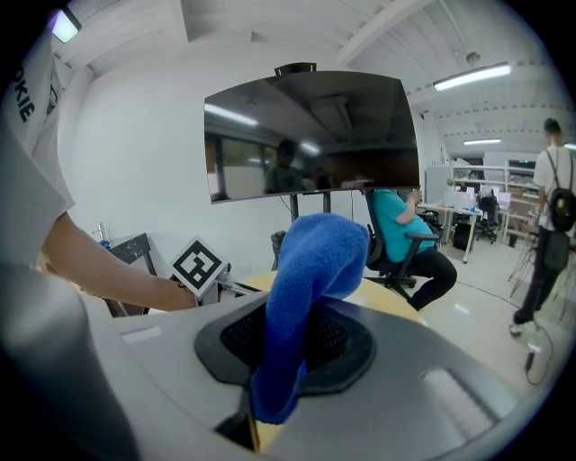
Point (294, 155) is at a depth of sixty-three centimetres.
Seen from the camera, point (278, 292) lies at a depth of eight centimetres.
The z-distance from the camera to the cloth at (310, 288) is eight centimetres.
